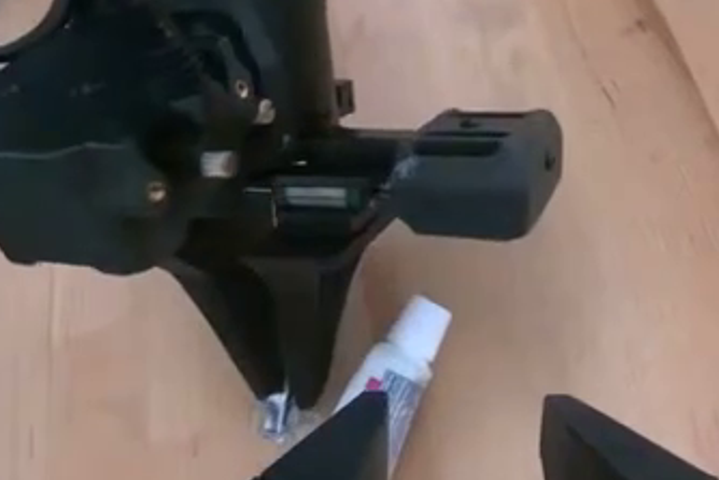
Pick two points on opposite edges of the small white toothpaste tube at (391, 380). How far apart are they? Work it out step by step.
True size ≈ 2.2 cm
Endpoints: (361, 368), (423, 393)
Size in pixels = √((423 - 361)² + (393 - 368)²) = 67 px
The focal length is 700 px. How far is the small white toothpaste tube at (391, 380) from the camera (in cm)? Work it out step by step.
Distance = focal length × true size / size in pixels = 700 × 2.2 / 67 = 23.0 cm
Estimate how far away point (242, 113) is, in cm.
16.0
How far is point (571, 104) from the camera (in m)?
0.271
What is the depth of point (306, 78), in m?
0.186
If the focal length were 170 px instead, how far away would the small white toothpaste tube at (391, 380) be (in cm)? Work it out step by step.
Distance = focal length × true size / size in pixels = 170 × 2.2 / 67 = 5.6 cm
